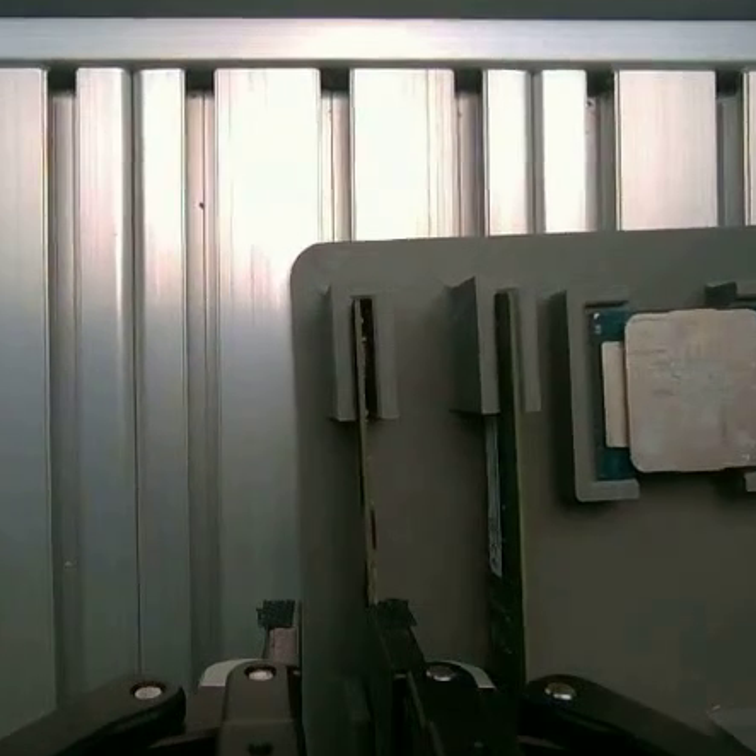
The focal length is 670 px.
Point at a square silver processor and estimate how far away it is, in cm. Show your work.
Position in the image: (697, 362)
Edges: (695, 309), (702, 469)
Apparent size = sqrt((702 - 695)^2 + (469 - 309)^2) = 160 px
Real size ≈ 4.3 cm
Depth = focal length * real size / apparent size = 670 * 4.3 / 160 = 18.0 cm
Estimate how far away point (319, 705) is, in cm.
19.1
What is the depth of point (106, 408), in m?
0.195
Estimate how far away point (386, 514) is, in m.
0.190
